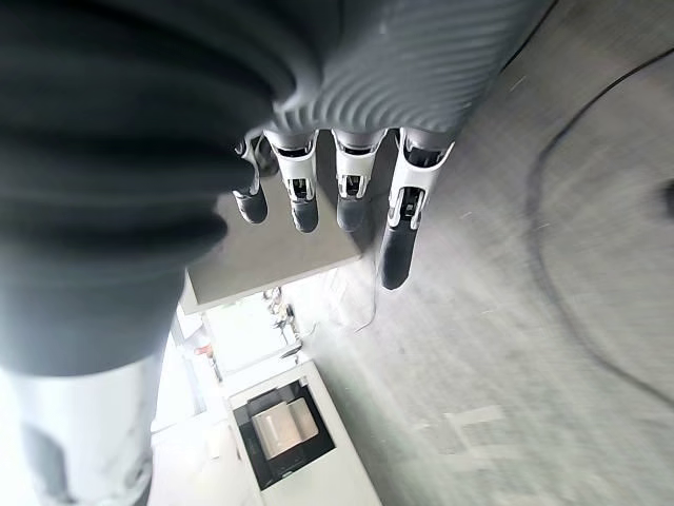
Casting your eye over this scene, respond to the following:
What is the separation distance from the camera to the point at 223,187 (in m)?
0.064

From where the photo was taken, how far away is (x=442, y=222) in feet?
2.813

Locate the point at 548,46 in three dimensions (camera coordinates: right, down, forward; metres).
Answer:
(0.363, -0.355, 0.530)

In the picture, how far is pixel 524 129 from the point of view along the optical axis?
0.603 metres

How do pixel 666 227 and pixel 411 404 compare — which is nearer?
pixel 666 227

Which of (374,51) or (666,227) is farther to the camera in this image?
(666,227)

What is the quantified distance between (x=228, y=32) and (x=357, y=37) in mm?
27

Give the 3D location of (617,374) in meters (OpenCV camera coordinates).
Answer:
(0.521, 0.185, 0.582)

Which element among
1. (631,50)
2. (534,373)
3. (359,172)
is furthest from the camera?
(534,373)

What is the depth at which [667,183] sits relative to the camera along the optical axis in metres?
0.449

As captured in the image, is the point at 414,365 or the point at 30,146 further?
the point at 414,365

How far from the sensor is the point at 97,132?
0.152 ft

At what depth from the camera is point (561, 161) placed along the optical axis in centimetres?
56.4

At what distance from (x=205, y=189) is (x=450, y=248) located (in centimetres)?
87.5

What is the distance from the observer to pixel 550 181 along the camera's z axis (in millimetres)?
590

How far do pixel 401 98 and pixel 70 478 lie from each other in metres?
0.107

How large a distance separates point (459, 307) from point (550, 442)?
35.5 centimetres

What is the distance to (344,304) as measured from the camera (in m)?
1.556

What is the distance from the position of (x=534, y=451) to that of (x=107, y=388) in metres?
1.020

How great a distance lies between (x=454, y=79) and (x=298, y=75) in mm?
37

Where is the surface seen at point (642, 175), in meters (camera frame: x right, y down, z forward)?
(0.459, -0.134, 0.471)

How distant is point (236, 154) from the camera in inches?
2.58

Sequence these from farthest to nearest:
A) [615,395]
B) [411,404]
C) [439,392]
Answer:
1. [411,404]
2. [439,392]
3. [615,395]
